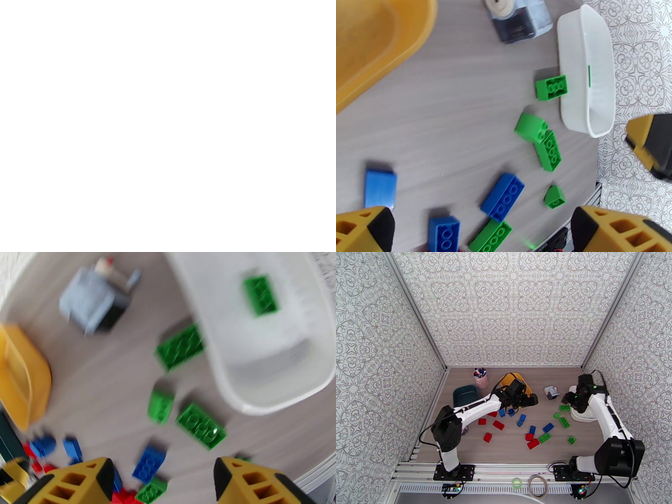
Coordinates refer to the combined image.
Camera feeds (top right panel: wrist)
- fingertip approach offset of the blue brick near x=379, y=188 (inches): 2.8
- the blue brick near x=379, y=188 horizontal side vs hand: left
